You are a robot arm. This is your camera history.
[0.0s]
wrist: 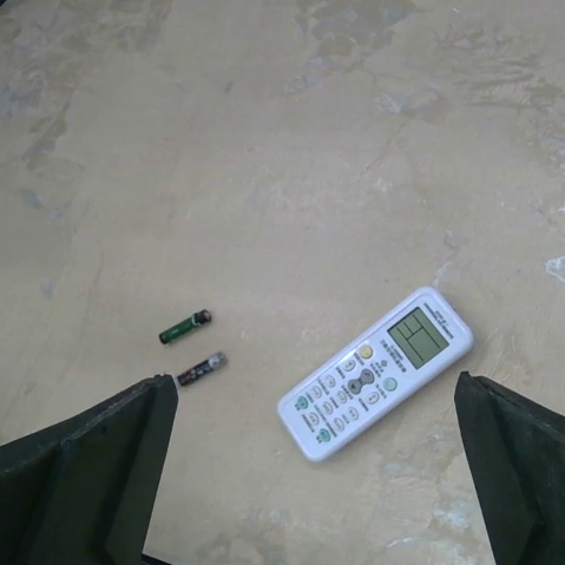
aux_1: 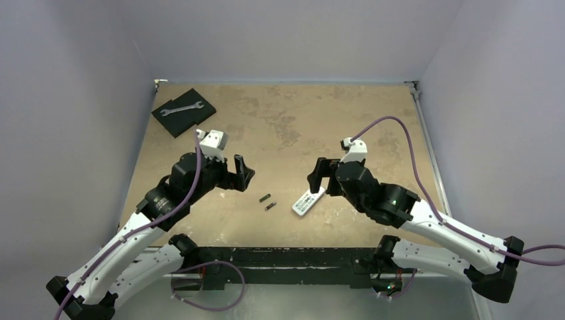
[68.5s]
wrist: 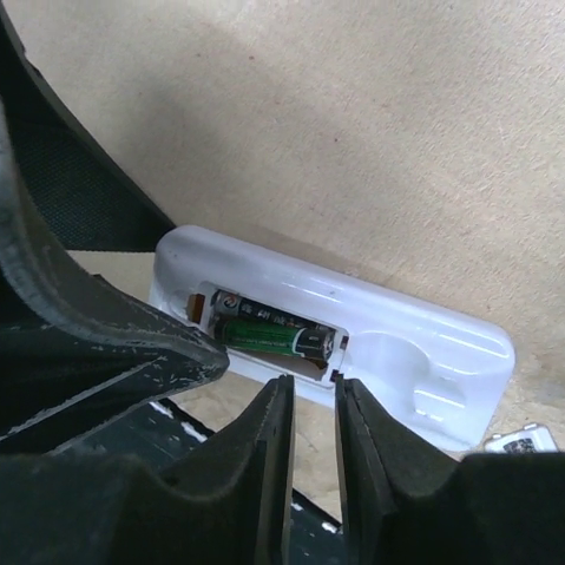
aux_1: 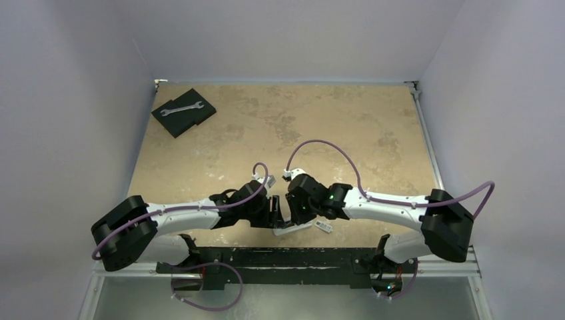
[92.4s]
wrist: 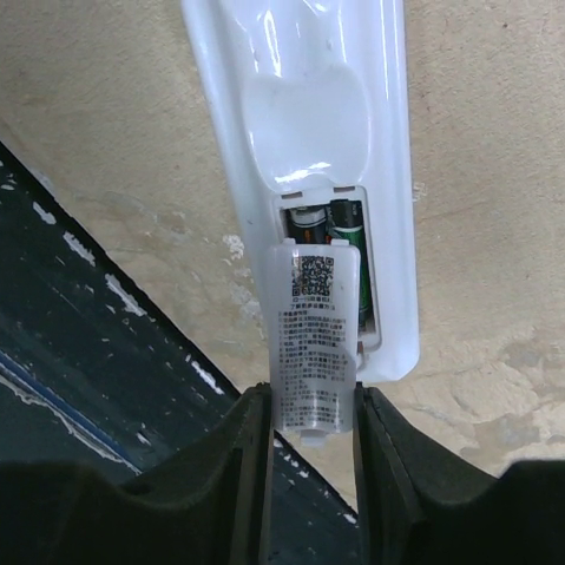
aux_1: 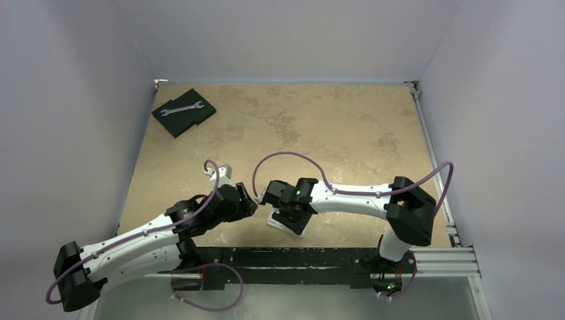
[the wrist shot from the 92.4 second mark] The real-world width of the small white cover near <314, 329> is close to 23 millimeters.
